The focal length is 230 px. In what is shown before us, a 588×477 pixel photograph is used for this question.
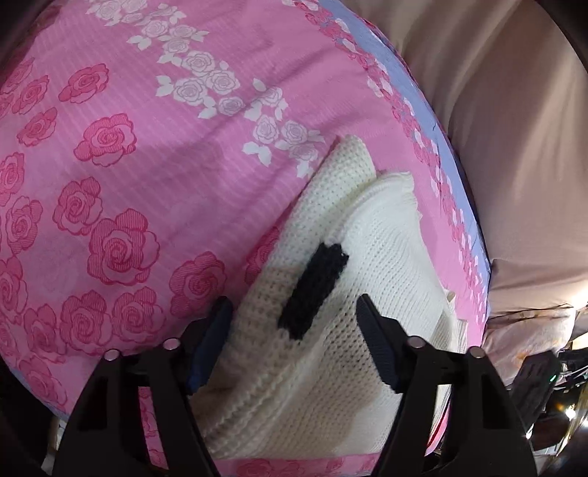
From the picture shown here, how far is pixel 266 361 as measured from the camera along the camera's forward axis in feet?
0.31

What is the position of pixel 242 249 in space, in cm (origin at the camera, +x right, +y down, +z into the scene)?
(-2.8, 0.5, 12.2)

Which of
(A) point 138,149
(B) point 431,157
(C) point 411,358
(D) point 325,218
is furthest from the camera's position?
(B) point 431,157

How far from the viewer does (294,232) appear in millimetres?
127

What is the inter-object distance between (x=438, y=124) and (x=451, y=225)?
0.31 metres

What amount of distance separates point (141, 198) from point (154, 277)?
0.04 metres

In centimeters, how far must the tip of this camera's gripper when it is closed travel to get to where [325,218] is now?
5.2

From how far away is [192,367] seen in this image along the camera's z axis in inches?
2.44

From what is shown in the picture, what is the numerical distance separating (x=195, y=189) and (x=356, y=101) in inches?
8.03

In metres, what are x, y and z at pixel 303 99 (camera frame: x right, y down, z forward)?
(0.007, -0.117, 0.163)

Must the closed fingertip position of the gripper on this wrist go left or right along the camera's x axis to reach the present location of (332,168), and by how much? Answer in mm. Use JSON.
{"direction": "right", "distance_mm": 26}

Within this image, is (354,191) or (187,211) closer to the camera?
(187,211)

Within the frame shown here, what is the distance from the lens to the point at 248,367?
0.313 feet

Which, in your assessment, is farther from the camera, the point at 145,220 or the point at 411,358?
the point at 145,220

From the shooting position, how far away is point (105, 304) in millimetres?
76

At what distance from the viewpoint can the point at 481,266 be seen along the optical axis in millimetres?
556

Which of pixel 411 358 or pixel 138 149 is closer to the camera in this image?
pixel 411 358

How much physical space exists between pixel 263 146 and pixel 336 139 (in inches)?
2.95

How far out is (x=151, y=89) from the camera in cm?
9.0

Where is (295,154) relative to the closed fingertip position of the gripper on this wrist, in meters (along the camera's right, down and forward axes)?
(0.001, -0.095, 0.021)

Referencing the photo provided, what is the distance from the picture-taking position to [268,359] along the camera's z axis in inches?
3.78

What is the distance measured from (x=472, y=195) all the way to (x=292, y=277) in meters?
0.70

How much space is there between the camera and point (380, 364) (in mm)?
80

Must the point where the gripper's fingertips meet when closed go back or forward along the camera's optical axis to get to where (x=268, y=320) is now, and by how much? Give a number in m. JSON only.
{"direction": "back", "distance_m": 0.025}

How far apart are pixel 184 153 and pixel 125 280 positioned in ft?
0.24

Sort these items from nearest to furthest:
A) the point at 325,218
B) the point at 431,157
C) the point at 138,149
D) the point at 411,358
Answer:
the point at 411,358, the point at 138,149, the point at 325,218, the point at 431,157

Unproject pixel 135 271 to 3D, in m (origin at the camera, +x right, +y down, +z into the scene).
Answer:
(-0.076, 0.015, 0.089)
